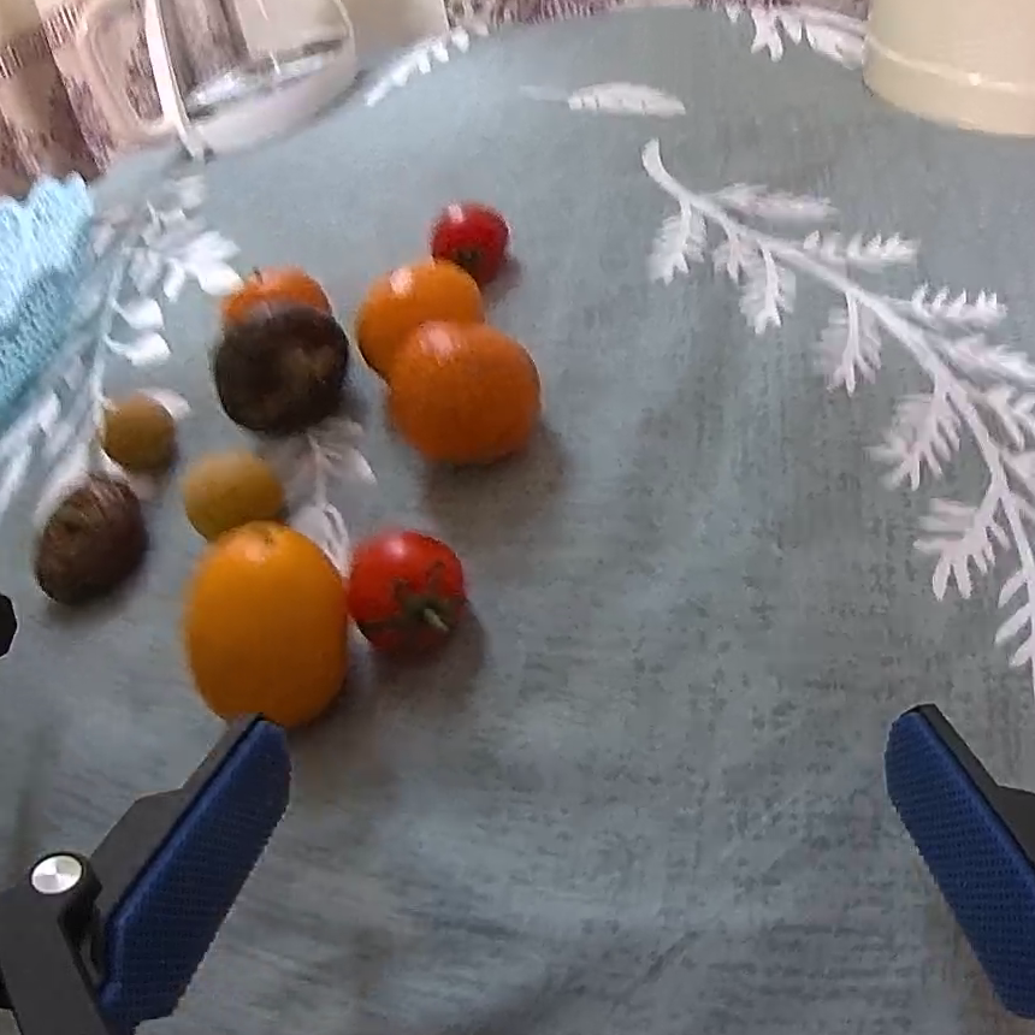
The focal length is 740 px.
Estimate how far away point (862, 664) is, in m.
0.142
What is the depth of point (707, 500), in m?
0.176
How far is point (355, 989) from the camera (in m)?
0.108
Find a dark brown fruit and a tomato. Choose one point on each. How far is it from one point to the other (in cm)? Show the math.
Dark brown fruit: at (281, 364), depth ~ 20.1 cm
Tomato: at (408, 581), depth ~ 15.1 cm
Offset in the image plane ~ 7.7 cm
Depth offset = 20.1 - 15.1 = 5.0 cm
Total distance = sqrt(offset in the image plane**2 + depth offset**2) = sqrt(7.7**2 + 5.0**2) = 9.2 cm
